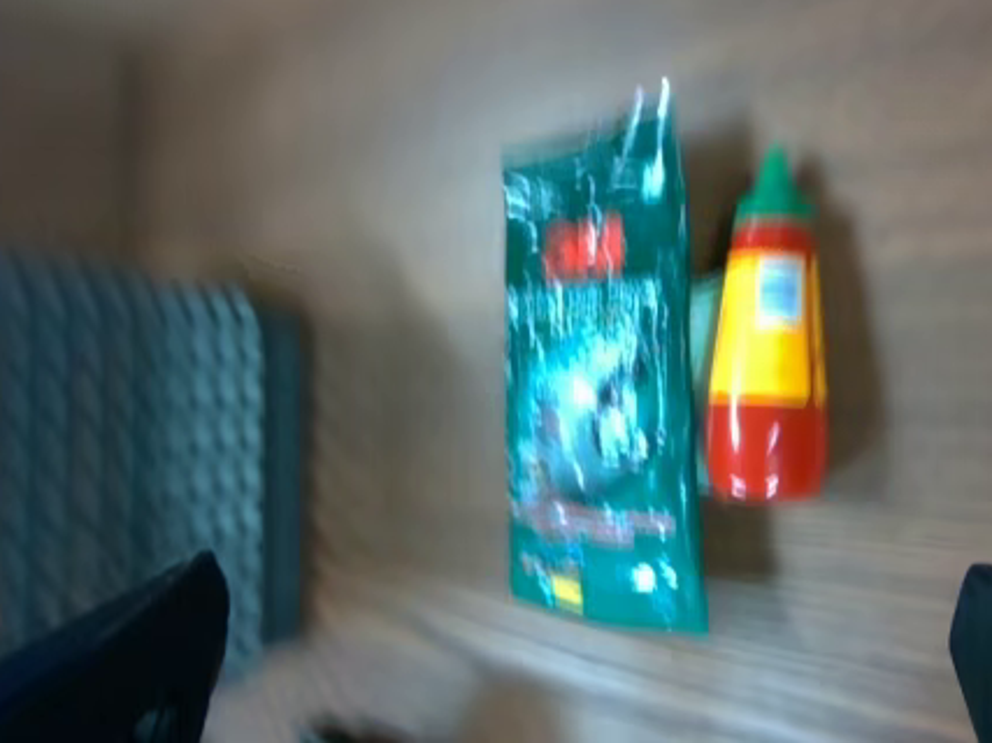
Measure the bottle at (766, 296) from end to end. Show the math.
Actual size ≈ 18.0 cm
Edges: (766, 156), (766, 500)
Size in pixels = 500 - 156 = 344 px
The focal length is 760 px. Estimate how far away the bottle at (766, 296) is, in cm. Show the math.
Distance from the camera = focal length × actual size / size in pixels = 760 × 18.0 / 344 = 39.8 cm
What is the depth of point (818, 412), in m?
0.370
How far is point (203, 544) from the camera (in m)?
0.599
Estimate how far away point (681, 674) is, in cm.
44.9
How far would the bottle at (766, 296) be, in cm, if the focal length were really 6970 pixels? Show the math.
Distance from the camera = focal length × actual size / size in pixels = 6970 × 18.0 / 344 = 364.7 cm
